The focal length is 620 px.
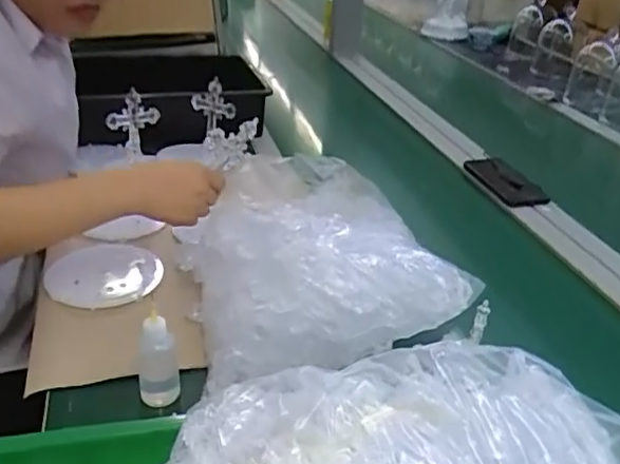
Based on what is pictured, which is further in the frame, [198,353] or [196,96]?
[196,96]

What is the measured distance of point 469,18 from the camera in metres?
1.748

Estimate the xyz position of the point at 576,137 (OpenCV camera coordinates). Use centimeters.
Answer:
(56.7, -20.1, 132.3)

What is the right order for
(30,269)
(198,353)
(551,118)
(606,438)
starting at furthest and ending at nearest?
(551,118) → (30,269) → (198,353) → (606,438)

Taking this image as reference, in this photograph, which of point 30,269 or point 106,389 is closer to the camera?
point 106,389

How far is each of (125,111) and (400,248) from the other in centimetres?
54.8

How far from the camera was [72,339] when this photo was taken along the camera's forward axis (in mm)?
717

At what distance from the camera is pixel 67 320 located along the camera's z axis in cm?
71.2

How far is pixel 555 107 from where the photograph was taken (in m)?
1.355

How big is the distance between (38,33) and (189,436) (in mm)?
676

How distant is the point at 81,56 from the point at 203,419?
41.81 inches

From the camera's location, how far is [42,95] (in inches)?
28.74

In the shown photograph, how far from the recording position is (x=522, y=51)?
1627 millimetres

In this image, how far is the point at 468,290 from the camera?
53.9 centimetres

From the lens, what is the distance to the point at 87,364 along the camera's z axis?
720mm

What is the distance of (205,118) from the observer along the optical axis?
100.9cm

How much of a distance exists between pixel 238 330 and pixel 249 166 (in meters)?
0.212

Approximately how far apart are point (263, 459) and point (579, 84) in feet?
4.401

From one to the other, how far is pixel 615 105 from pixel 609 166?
158mm

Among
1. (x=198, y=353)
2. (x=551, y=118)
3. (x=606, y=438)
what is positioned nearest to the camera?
(x=606, y=438)

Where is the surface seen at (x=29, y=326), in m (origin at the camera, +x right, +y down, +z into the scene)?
(-0.343, 0.115, 0.759)

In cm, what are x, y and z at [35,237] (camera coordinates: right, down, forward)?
(-27.7, 0.6, 62.8)
